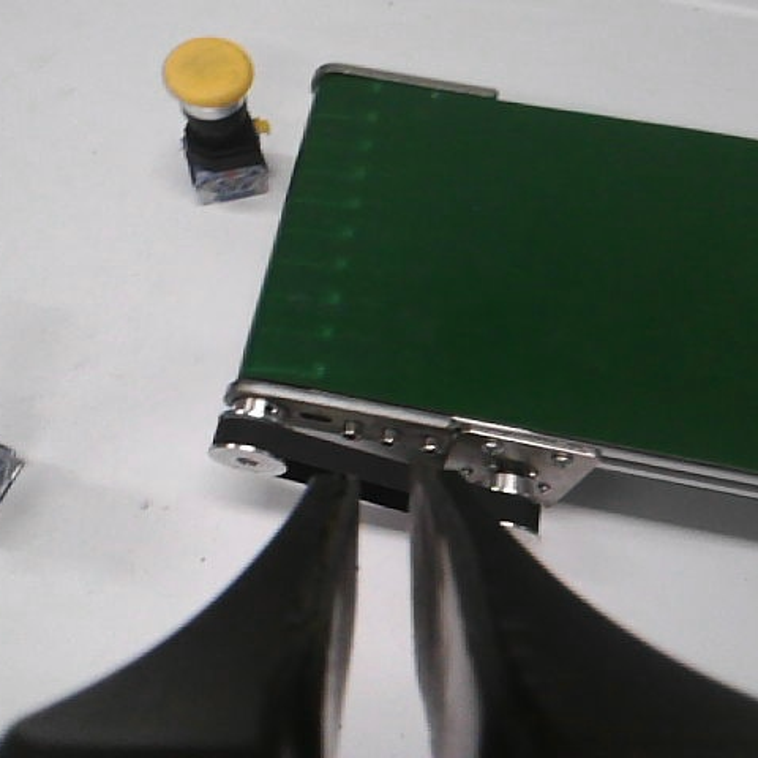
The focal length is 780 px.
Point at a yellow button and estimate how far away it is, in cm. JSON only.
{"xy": [207, 71], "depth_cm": 32.9}
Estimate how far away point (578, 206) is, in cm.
31.6
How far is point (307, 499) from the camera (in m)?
0.103
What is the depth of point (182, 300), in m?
0.364
